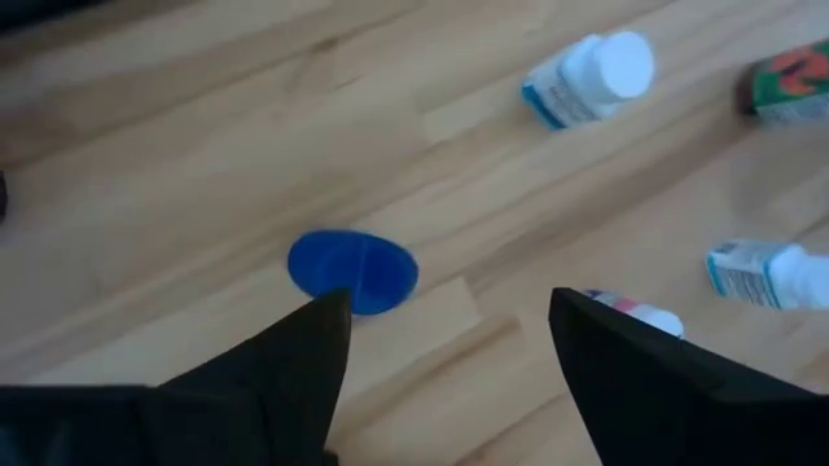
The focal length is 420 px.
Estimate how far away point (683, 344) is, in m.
0.072
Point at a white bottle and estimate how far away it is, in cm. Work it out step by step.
Position in the image: (764, 272)
Opposite edges: (765, 306), (771, 243)
Size in the image = √((771 − 765)² + (306 − 243)²) = 63 px
True size ≈ 5.3 cm
Depth = focal length × true size / size in the image = 420 × 5.3 / 63 = 35.3 cm
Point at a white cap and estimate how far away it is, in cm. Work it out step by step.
Position in the image: (619, 62)
Opposite edges: (584, 67), (654, 67)
Size in the image = 654 − 584 = 70 px
True size ≈ 4.3 cm
Depth = focal length × true size / size in the image = 420 × 4.3 / 70 = 25.8 cm
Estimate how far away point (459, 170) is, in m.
0.310
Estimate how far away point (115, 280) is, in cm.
25.4
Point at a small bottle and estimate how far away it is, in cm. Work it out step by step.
Position in the image: (784, 83)
Opposite edges: (782, 53), (782, 123)
Size in the image = 123 − 53 = 70 px
True size ≈ 5.8 cm
Depth = focal length × true size / size in the image = 420 × 5.8 / 70 = 34.8 cm
